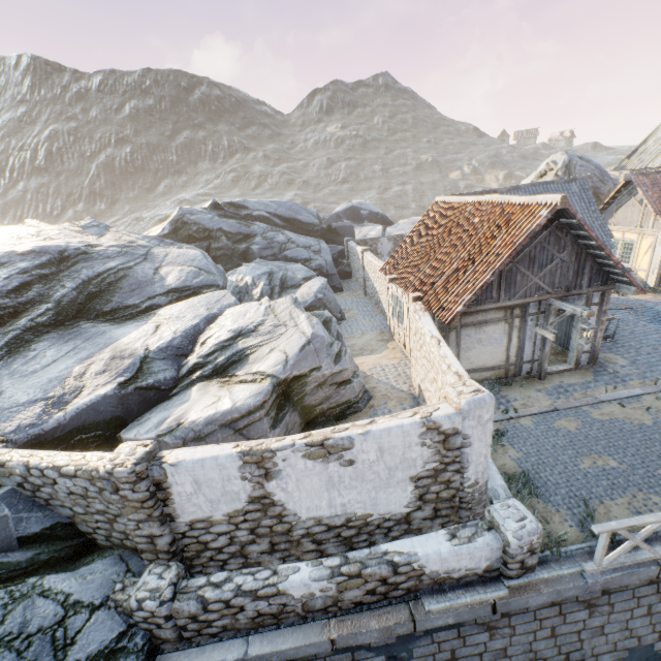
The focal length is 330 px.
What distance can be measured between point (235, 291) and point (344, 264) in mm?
11936

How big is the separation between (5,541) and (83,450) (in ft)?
10.9

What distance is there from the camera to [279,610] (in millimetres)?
5691

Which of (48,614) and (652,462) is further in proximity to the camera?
(652,462)

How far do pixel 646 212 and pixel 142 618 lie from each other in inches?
992

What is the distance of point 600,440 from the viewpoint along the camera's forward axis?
8.71 metres

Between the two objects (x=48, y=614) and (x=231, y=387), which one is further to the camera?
(x=231, y=387)

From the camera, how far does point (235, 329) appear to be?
36.0 ft

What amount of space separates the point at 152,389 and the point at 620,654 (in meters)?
12.3

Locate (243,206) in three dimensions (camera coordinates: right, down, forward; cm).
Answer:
(-696, -992, 2634)

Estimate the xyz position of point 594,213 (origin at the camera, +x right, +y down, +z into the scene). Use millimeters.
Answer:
(12463, -5536, 15609)

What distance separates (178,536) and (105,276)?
1266cm

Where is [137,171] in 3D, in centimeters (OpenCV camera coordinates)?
(-4448, -3661, 7631)

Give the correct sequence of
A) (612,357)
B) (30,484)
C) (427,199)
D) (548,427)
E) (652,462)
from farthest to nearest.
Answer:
(427,199)
(612,357)
(548,427)
(652,462)
(30,484)

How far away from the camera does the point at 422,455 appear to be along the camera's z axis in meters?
6.02

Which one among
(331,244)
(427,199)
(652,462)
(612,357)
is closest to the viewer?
(652,462)

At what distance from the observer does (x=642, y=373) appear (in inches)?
438

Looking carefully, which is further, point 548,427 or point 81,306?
point 81,306

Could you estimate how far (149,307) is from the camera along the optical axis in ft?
46.2

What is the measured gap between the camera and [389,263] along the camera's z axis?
627 inches

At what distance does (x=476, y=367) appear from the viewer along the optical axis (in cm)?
1127

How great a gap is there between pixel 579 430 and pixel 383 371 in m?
6.43

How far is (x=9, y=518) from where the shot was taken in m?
5.60
